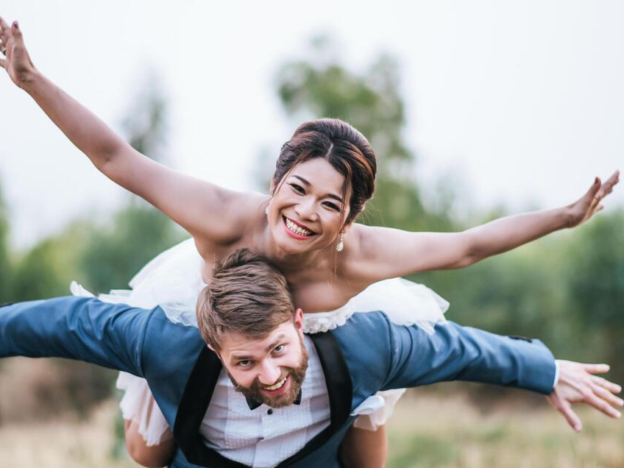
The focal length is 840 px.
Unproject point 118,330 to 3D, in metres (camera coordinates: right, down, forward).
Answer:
(-0.76, 0.38, 3.28)

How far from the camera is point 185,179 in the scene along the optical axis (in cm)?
343

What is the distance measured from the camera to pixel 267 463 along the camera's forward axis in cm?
348

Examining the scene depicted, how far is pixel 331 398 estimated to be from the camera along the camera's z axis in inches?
133

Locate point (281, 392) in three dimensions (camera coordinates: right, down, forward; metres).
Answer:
(-0.12, 0.60, 3.19)

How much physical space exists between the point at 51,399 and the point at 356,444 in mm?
12193

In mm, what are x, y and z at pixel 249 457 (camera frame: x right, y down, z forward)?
(-261, 921, 3492)

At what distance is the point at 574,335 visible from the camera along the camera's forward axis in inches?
694

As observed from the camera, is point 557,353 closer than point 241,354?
No

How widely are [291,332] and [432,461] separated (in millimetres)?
8291

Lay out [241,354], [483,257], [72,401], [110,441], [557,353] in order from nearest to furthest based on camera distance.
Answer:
[241,354] < [483,257] < [110,441] < [72,401] < [557,353]

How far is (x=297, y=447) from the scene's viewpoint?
3.52 metres

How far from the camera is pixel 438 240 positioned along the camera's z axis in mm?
3665

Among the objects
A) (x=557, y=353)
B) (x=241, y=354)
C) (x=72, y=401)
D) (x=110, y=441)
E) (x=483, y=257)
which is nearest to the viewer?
(x=241, y=354)

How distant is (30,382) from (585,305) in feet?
35.6

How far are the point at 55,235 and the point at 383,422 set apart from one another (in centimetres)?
1254

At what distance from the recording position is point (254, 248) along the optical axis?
11.4ft

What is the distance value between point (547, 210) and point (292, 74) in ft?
43.0

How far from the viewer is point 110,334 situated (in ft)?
10.8

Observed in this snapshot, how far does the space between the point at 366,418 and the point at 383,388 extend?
34 centimetres

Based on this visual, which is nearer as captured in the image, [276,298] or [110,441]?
[276,298]

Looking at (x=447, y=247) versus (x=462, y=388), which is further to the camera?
(x=462, y=388)

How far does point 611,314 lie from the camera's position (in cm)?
1684
